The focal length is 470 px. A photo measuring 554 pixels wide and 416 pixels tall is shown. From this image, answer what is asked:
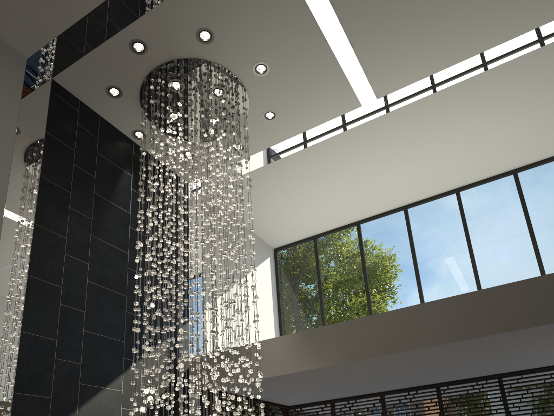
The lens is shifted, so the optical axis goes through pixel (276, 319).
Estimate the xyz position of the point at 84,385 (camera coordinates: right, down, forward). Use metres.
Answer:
(-1.93, 0.66, 4.68)

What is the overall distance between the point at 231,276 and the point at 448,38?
14.3 ft

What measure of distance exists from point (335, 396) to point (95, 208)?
452 cm

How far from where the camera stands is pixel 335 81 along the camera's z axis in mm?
5486

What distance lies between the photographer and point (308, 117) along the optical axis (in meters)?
6.01

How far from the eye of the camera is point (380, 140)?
6.50 meters

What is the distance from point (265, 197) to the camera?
25.0 ft

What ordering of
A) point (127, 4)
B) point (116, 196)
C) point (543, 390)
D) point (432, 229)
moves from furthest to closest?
point (432, 229), point (543, 390), point (116, 196), point (127, 4)

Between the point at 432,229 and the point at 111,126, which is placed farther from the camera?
the point at 432,229

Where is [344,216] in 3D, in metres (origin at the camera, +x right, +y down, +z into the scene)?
(1.20, -1.84, 8.32)

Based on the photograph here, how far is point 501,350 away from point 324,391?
261 centimetres

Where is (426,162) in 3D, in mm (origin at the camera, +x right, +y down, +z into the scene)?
(2254, -2370, 7030)

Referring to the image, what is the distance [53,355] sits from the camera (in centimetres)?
445

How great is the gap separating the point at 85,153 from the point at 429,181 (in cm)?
513

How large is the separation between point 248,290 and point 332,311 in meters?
1.54

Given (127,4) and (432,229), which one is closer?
(127,4)

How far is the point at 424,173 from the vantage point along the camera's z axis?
727cm

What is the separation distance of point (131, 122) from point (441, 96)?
3.90 metres

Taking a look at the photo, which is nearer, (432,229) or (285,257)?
(432,229)

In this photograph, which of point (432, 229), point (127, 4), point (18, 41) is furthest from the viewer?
point (432, 229)

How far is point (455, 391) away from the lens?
22.5 feet

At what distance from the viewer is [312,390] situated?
6932 mm

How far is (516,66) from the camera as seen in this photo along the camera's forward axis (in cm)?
546
